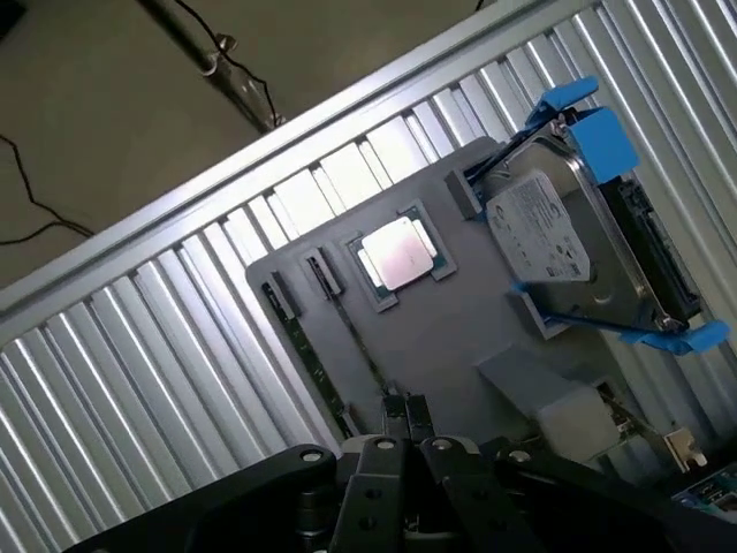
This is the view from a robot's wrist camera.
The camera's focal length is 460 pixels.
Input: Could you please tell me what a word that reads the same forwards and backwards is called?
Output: A word that reads the same forwards and backwards is called a palindrome.
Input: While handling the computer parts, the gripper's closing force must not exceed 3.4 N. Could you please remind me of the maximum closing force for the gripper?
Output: 3.4 N
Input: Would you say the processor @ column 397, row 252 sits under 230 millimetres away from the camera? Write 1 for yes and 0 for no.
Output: 0
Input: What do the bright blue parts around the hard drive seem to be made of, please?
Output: The blue parts seem to be made of plastic.
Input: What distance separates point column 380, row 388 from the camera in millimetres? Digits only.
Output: 328
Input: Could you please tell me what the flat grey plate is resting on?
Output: The flat grey plate is resting on a ridged, silvery surface.
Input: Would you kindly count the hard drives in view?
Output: One hard drive
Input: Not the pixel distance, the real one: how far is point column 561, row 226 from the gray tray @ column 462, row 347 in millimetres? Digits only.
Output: 136
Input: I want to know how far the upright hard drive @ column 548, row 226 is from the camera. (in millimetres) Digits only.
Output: 228
